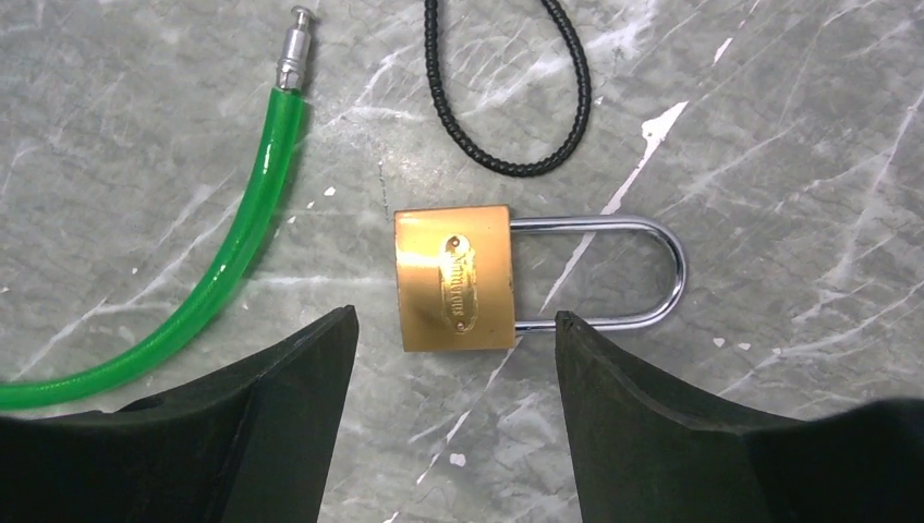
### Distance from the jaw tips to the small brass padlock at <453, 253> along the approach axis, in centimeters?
3.7 centimeters.

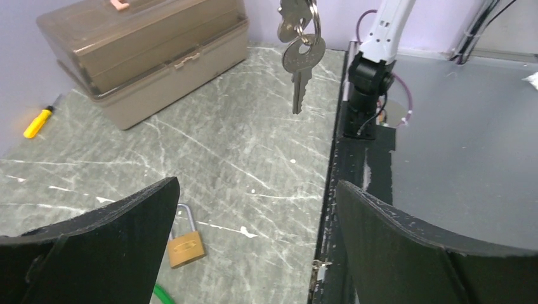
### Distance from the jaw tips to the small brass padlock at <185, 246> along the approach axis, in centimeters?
8.6 centimeters.

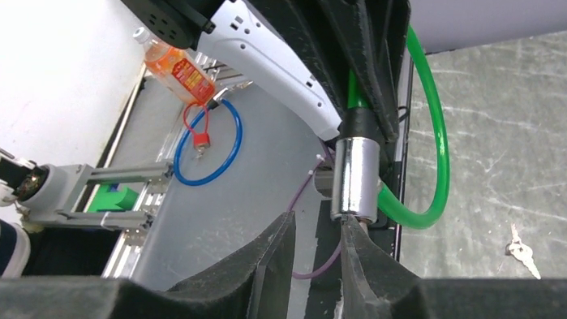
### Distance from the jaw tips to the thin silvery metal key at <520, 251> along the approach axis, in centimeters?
13.0 centimeters.

